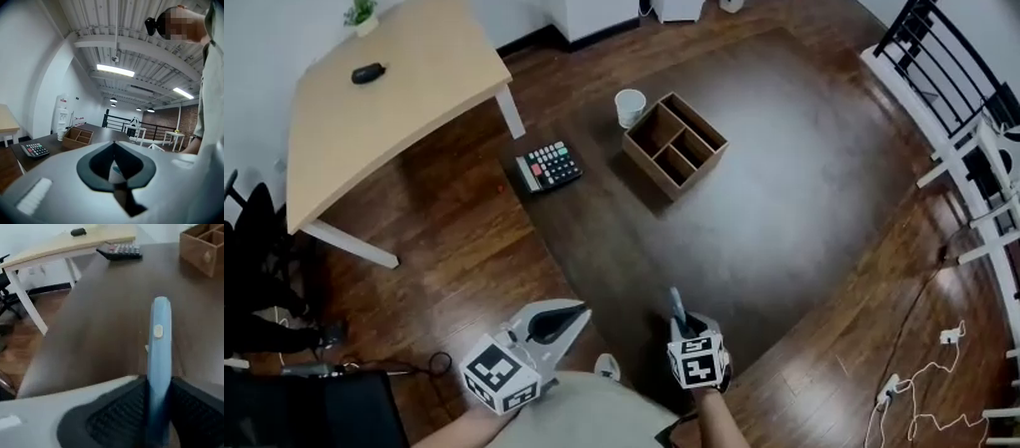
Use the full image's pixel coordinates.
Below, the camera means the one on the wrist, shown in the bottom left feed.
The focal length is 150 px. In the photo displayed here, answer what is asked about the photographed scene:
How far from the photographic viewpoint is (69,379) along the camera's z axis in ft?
0.532

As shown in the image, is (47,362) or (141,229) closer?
(47,362)

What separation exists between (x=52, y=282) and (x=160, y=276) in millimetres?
2313

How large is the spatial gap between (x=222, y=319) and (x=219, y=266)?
0.483ft

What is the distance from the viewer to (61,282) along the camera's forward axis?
2.209m

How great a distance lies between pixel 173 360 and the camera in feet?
0.470

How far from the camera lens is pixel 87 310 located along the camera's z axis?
0.810ft

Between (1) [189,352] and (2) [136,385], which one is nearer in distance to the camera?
(2) [136,385]

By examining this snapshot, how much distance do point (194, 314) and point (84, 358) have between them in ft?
0.502

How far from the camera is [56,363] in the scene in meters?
0.182

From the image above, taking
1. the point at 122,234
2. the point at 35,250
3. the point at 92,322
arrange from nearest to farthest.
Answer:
the point at 92,322, the point at 122,234, the point at 35,250

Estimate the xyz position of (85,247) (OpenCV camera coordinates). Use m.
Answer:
(-0.187, -0.518, 0.810)

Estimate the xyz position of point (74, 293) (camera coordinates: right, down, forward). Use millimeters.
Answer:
(-80, -84, 303)

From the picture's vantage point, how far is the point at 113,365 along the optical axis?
160 mm

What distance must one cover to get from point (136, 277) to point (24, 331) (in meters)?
1.895

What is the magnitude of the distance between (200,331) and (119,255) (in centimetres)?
34.6

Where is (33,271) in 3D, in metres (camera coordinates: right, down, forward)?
(-1.245, -0.917, 2.104)

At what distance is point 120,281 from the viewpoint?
297 millimetres

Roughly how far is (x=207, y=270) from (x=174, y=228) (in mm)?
1606

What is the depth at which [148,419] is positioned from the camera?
0.338ft

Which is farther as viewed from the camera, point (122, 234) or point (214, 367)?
point (122, 234)

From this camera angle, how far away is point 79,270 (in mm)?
2002

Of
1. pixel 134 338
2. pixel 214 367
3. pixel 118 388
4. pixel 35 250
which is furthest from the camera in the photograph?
pixel 35 250
